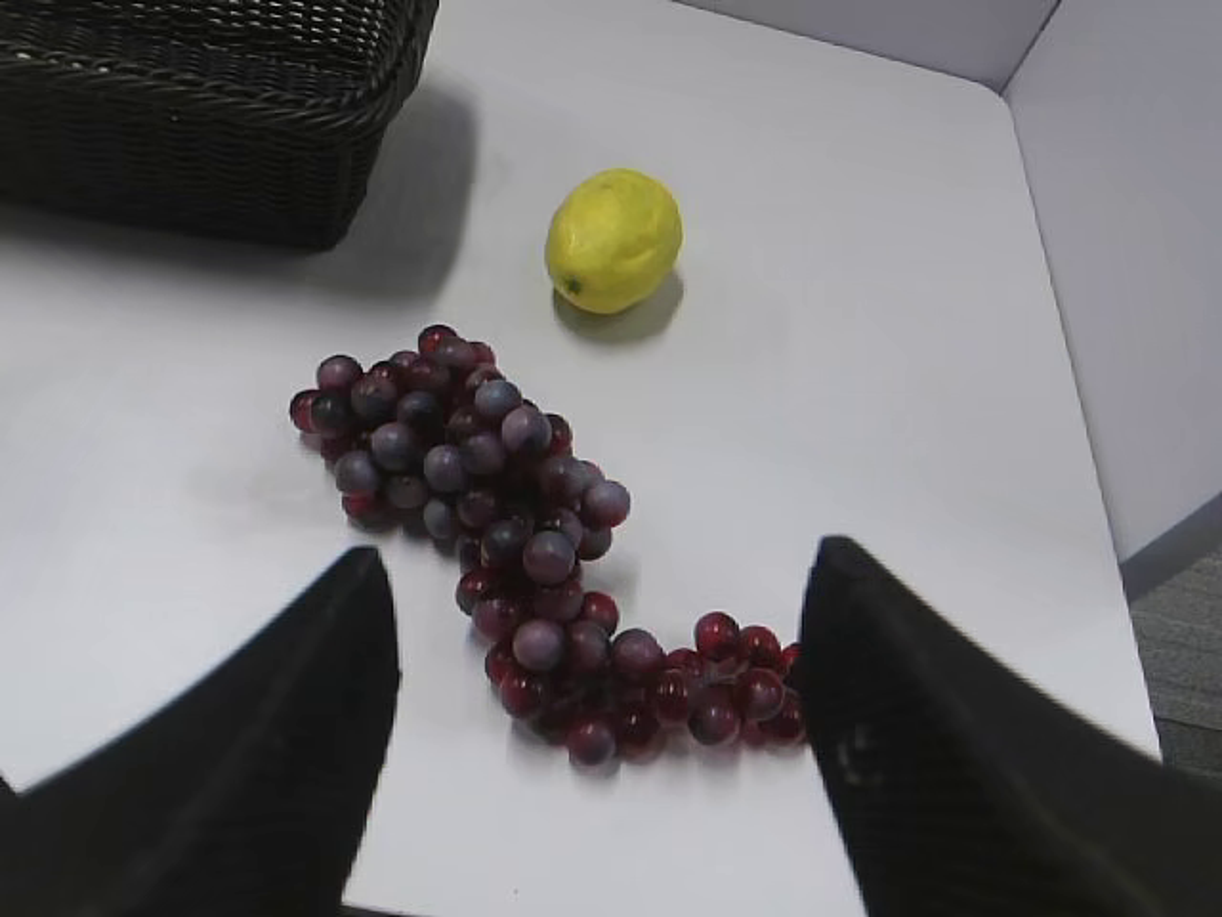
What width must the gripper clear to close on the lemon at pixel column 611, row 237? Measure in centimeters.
5.7
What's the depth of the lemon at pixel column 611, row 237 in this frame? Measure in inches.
16.0
